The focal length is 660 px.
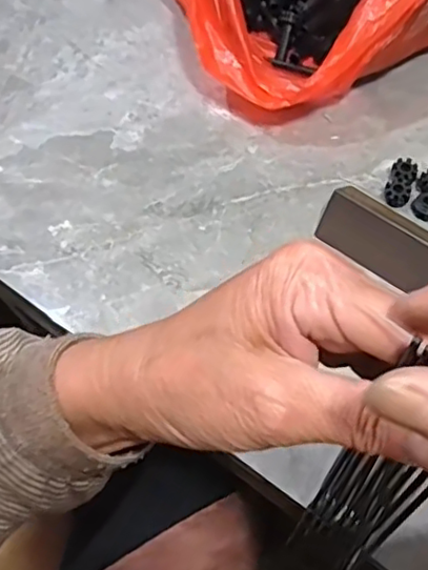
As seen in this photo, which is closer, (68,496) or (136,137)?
(68,496)

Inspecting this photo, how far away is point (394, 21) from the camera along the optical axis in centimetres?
45.8

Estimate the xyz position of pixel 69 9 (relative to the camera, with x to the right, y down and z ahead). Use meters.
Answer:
(-0.127, -0.245, 0.589)

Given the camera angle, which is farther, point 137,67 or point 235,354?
point 137,67

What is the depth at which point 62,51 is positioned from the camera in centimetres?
56.8

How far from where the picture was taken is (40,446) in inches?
10.18

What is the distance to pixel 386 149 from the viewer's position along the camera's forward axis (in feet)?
1.605

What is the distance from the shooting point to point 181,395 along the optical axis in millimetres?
219

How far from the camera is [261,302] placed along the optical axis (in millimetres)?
209

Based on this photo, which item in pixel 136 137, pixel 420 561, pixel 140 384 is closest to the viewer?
pixel 140 384

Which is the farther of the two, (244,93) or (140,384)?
(244,93)

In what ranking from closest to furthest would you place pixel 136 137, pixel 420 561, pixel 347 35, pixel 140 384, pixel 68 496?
pixel 140 384
pixel 68 496
pixel 420 561
pixel 347 35
pixel 136 137

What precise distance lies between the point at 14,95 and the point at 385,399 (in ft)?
1.546

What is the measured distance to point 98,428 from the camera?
0.255 meters

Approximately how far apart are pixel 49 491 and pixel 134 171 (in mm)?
281

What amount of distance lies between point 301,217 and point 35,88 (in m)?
0.252

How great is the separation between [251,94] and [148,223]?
0.128 meters

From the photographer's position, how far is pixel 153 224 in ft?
1.570

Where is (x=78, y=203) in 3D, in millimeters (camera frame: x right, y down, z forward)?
(-98, -60, 490)

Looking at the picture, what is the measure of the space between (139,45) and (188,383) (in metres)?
0.427

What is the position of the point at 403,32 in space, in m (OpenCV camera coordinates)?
(0.145, -0.194, 0.483)

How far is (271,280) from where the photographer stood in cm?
20.8

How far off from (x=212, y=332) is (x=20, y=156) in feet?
1.172
